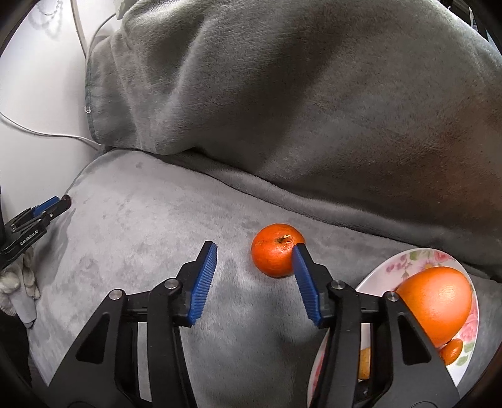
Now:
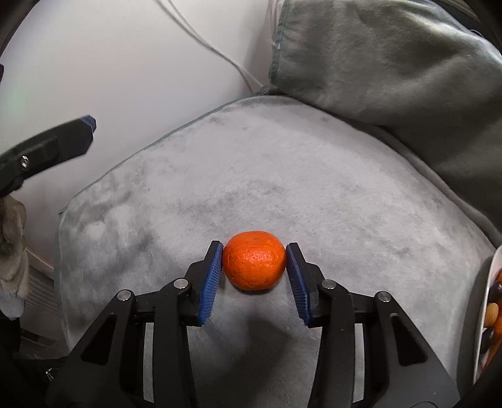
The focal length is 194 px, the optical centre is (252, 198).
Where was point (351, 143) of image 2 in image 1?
[151, 188]
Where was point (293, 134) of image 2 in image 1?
[109, 197]
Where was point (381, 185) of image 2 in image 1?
[167, 234]
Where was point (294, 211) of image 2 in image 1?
[100, 280]
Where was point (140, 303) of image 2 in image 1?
on the gripper
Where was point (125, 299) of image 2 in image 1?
on the gripper
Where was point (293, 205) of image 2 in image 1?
[100, 275]
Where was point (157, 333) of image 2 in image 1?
on the gripper
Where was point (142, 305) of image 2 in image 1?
on the gripper
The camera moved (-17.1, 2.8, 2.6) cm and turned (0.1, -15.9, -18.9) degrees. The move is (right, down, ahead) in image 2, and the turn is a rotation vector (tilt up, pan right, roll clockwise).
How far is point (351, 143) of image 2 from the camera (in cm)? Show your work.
In image 1: (151, 188)
Lens distortion: too large to triangulate
Depth ≈ 20.9 cm
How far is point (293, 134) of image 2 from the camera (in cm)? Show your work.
In image 1: (109, 197)
Lens distortion: too large to triangulate
Depth ≈ 23.0 cm
